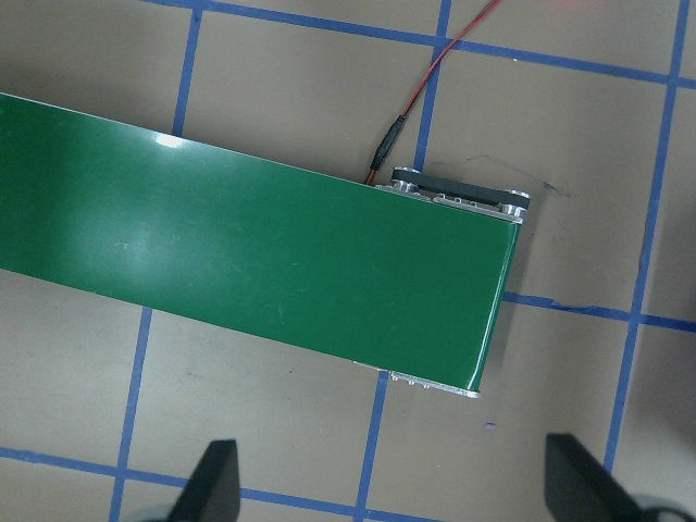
The 3D distance between the spot at pixel x=399, y=234 and the spot at pixel x=182, y=439 comes to 30.6 centimetres.
The 3D distance between the spot at pixel x=510, y=90 and the spot at pixel x=261, y=52 comes to 25.3 centimetres.
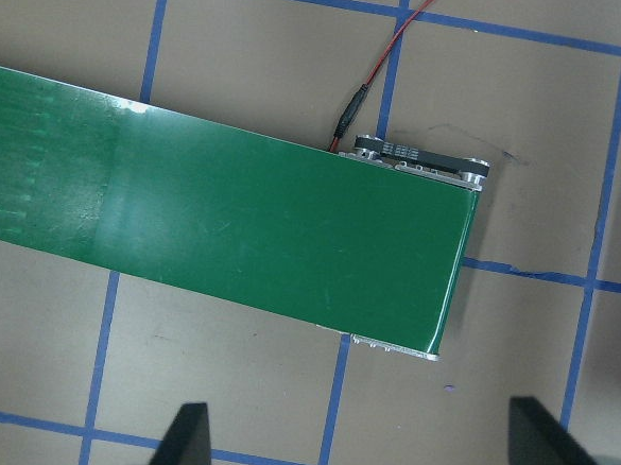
The 3D distance between the spot at pixel x=379, y=401 and the spot at pixel x=40, y=160 comes to 40.1 centimetres.
The 3D distance between the spot at pixel x=50, y=22 and the spot at pixel x=256, y=190 comes to 28.9 centimetres.
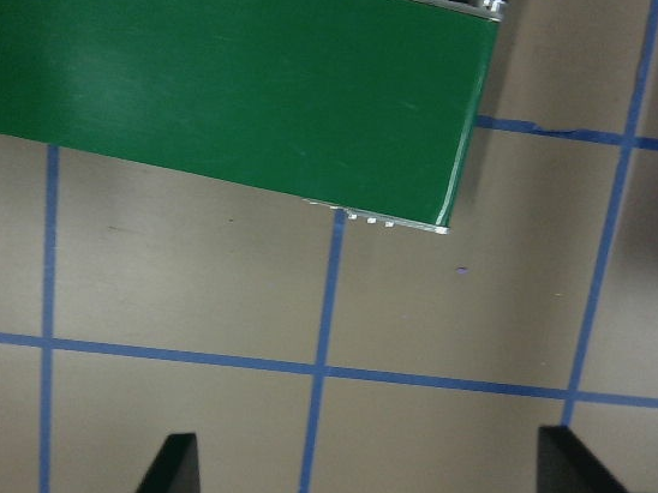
The 3D distance between the spot at pixel x=293, y=269 and the spot at pixel x=76, y=449 comes to 27.0 centimetres.
The 3D distance between the spot at pixel x=352, y=343 and the spot at pixel x=371, y=484 comes to 14.6 centimetres.
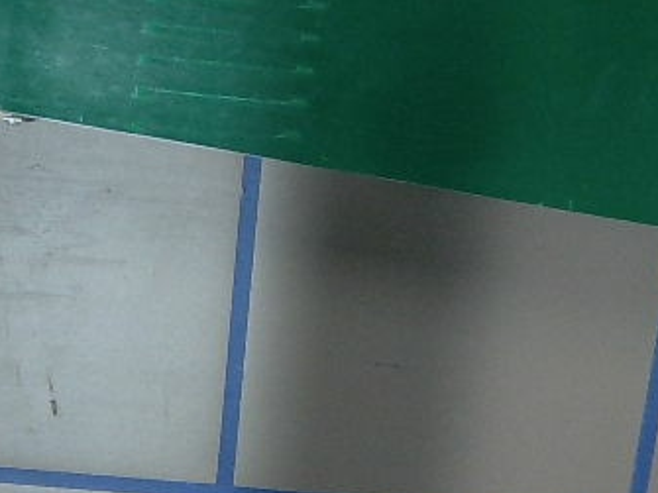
The 3D distance between the spot at pixel x=203, y=165 and the spot at pixel x=0, y=366 comes to 16.6 centimetres.
The 3D distance between the spot at pixel x=517, y=389 and the spot at pixel x=523, y=164 comes to 15.7 centimetres.
